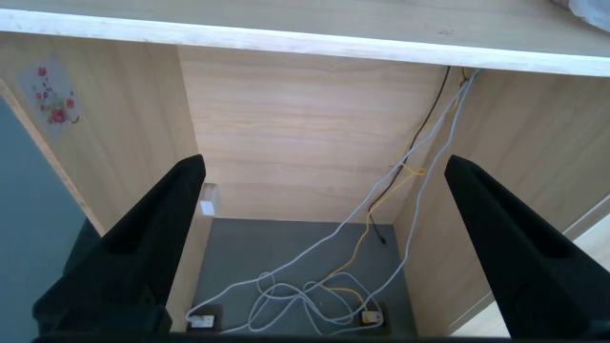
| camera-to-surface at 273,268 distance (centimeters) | 109 |
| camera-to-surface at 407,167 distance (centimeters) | 100 |
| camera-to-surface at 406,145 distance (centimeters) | 95 |
